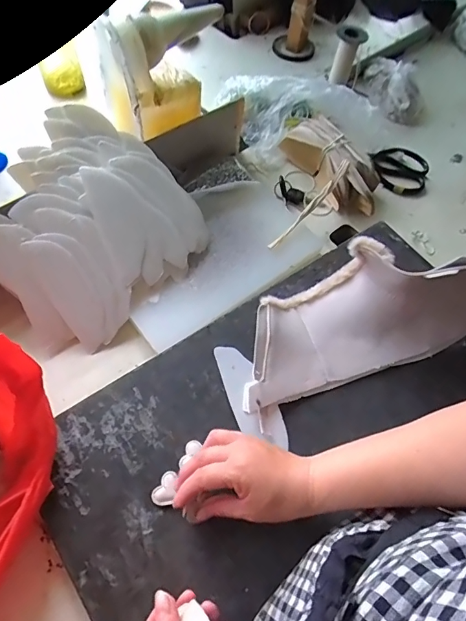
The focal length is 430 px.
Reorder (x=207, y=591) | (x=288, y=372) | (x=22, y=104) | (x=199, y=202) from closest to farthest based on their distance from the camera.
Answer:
(x=207, y=591), (x=288, y=372), (x=199, y=202), (x=22, y=104)

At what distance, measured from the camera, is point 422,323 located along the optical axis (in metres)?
0.526

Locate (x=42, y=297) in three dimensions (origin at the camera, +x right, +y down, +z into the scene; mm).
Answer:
(-237, -16, 530)

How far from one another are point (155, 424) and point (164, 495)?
0.077 m

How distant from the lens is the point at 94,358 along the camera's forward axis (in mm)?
544

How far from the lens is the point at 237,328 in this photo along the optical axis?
550 millimetres

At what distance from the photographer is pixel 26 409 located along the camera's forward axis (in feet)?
1.434

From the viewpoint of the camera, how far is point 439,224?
0.659 meters

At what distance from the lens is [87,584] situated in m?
0.407

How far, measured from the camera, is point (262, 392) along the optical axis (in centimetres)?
48.8

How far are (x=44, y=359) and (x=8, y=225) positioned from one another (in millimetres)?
168

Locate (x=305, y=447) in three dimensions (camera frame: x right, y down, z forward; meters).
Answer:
(0.081, 0.152, 0.471)

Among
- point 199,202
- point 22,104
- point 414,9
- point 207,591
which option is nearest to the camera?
point 207,591

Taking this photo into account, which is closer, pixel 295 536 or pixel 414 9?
pixel 295 536

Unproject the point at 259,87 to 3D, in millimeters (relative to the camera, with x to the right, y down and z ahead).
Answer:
(44, -370, 705)

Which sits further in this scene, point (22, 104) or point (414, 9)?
point (414, 9)

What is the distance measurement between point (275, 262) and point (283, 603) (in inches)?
15.70

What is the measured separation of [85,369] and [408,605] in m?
0.423

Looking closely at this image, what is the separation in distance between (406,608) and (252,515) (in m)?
0.185

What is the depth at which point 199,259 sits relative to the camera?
1.962ft

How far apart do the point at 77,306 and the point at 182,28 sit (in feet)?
1.325

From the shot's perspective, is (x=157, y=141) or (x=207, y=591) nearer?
(x=207, y=591)

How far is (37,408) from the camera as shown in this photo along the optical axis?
17.26 inches
